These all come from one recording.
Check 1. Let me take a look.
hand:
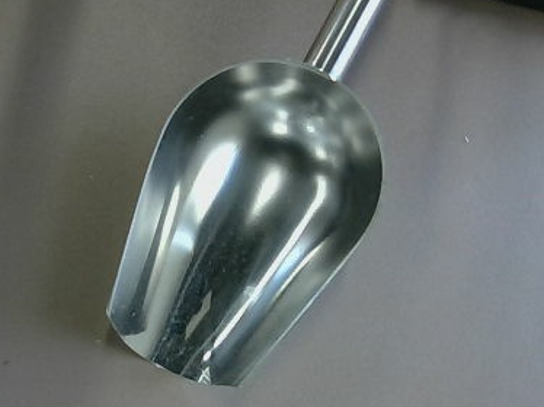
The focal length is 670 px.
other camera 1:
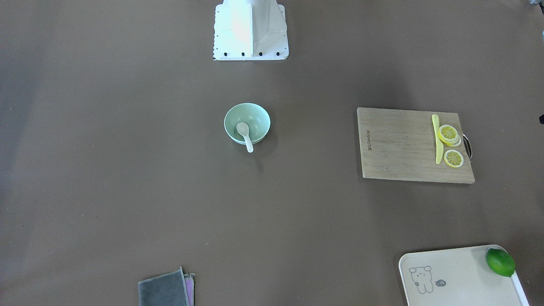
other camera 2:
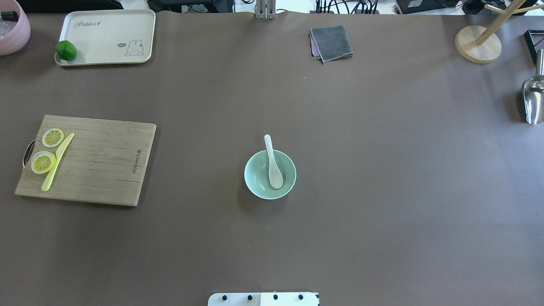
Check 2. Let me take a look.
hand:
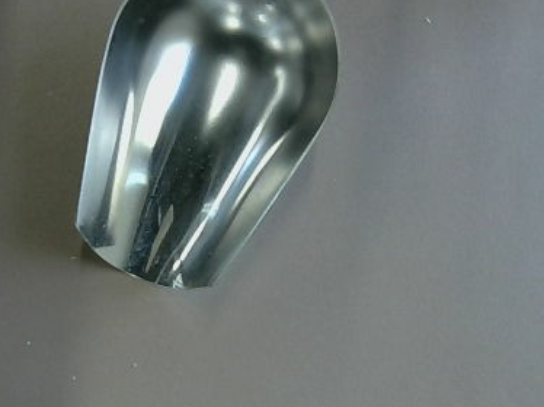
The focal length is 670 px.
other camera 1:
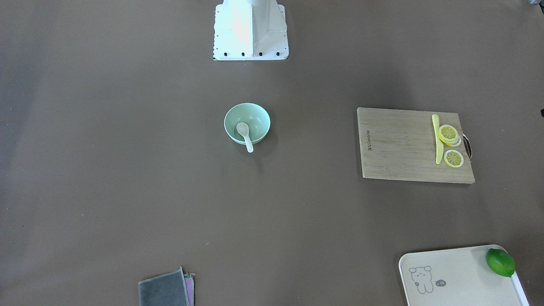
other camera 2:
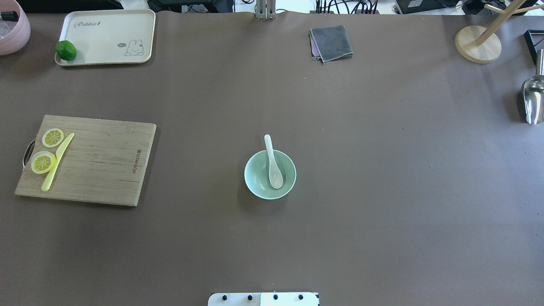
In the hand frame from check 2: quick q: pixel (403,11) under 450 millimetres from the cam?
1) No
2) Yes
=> 2
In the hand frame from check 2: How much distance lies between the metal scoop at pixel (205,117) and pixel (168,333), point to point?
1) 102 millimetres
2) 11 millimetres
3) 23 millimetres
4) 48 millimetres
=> 1
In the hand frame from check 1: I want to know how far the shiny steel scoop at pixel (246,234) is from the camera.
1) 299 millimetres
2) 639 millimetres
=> 1
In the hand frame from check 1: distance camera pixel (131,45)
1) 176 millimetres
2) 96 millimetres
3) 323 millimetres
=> 3
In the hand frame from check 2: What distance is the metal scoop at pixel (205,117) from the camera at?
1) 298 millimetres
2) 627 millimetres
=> 1
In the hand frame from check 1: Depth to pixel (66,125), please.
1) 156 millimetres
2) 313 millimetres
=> 2
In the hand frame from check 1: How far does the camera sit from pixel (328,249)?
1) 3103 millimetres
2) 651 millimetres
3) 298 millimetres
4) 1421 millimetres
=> 3
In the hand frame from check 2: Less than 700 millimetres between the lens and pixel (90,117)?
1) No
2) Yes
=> 2
